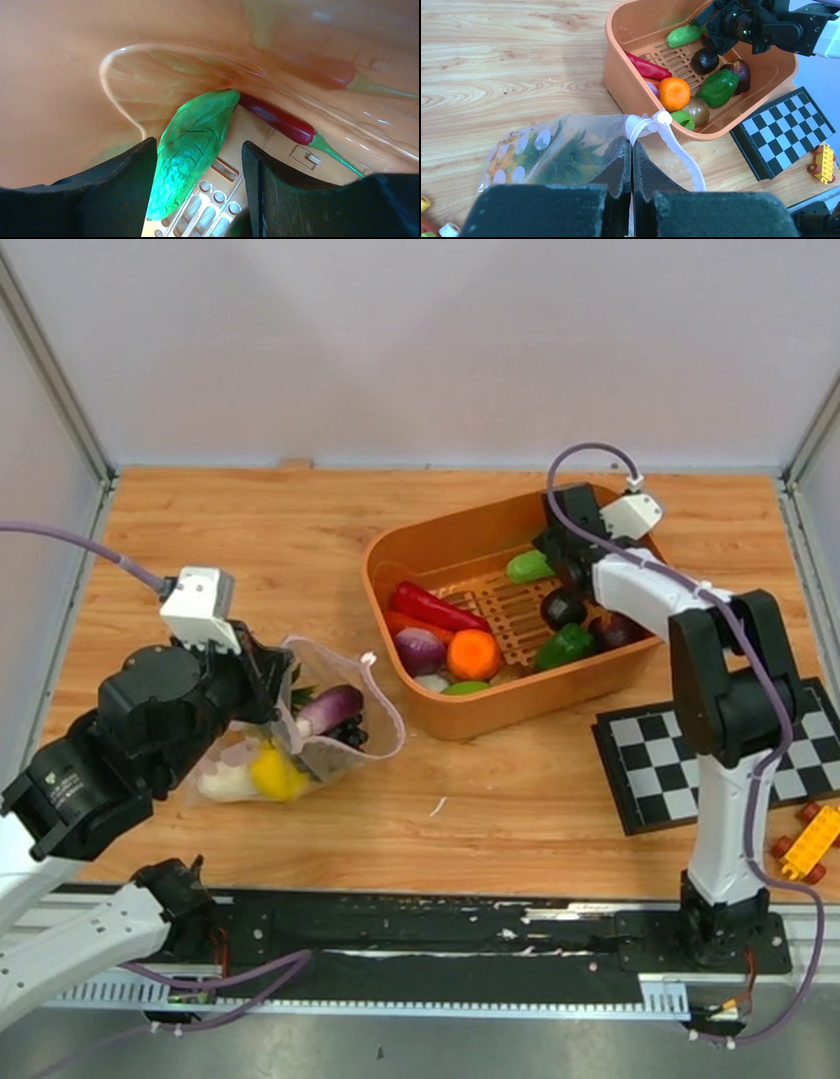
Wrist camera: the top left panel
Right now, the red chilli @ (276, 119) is 2 inches from the gripper tips.
